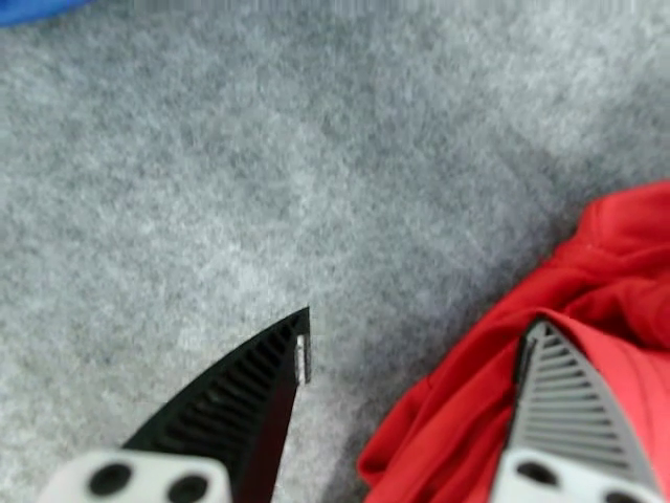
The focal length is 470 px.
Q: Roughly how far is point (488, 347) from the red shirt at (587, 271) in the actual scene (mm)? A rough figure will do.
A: ~33 millimetres
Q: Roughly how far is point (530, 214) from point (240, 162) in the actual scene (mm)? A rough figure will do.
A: ~84 millimetres
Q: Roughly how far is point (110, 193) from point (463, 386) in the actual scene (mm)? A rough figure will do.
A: ~113 millimetres
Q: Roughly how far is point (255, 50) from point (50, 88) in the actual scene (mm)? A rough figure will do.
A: ~57 millimetres
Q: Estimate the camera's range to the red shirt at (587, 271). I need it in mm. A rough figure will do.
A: ~126 millimetres
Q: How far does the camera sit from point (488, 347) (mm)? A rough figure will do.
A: ~128 millimetres
